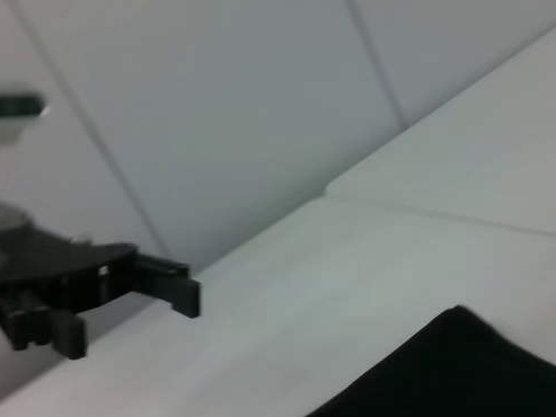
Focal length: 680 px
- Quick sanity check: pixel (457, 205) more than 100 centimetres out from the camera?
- No.
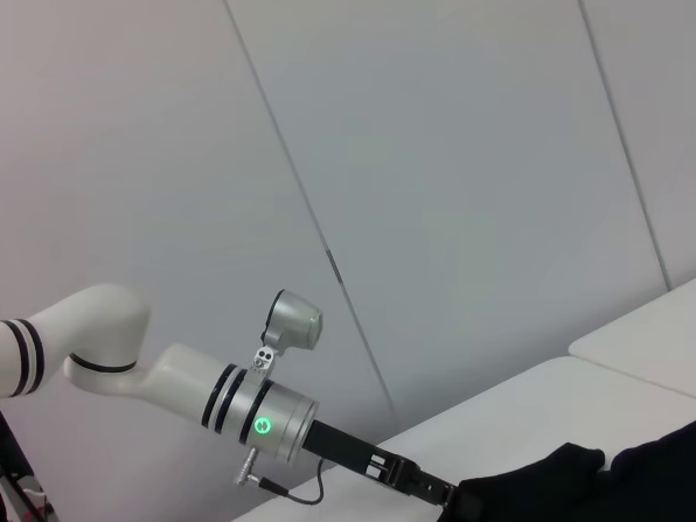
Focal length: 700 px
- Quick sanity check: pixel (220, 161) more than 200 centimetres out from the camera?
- No.
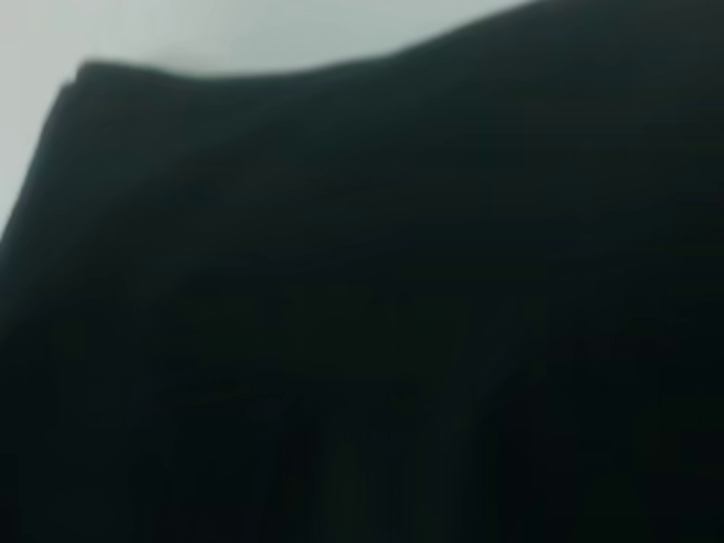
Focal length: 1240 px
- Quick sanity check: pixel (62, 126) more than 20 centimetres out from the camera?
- Yes.
